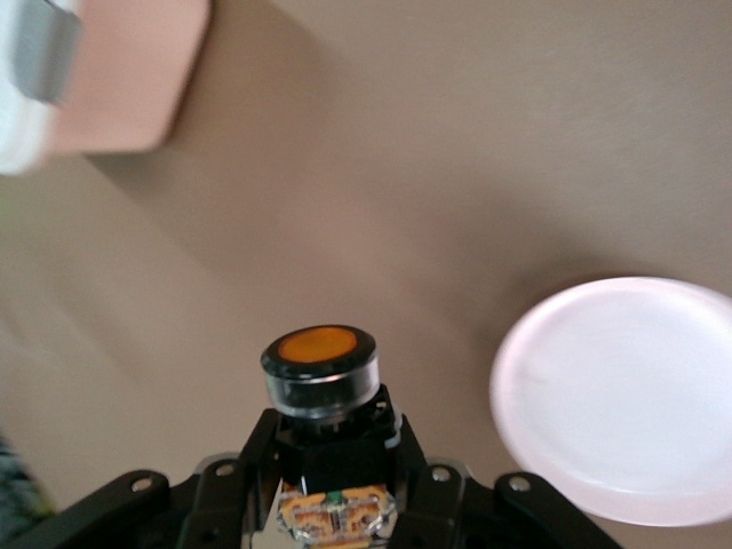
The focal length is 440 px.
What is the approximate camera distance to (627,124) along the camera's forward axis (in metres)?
0.29

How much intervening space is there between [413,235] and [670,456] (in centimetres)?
24.8

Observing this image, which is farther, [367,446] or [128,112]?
[128,112]

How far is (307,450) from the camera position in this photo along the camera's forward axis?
0.415 feet

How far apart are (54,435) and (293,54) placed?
66.5 centimetres

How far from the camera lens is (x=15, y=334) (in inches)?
26.07

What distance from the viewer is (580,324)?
12.73 inches

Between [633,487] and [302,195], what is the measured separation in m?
0.36

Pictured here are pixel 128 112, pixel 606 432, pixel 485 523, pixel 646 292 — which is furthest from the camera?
pixel 128 112

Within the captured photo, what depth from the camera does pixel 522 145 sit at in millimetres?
322

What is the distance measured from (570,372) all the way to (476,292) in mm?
92

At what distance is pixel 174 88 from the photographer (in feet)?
1.38

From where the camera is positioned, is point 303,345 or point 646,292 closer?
point 303,345

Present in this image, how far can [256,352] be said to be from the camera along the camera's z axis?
0.46 metres

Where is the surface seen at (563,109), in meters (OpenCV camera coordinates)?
(0.135, -0.116, 0.306)

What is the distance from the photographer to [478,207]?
0.34 meters

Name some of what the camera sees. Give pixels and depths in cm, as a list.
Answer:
- pink plate (623, 400): 32.1 cm
- switch (318, 360): 12.8 cm

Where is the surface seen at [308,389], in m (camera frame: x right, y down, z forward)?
(-0.017, 0.031, 0.122)
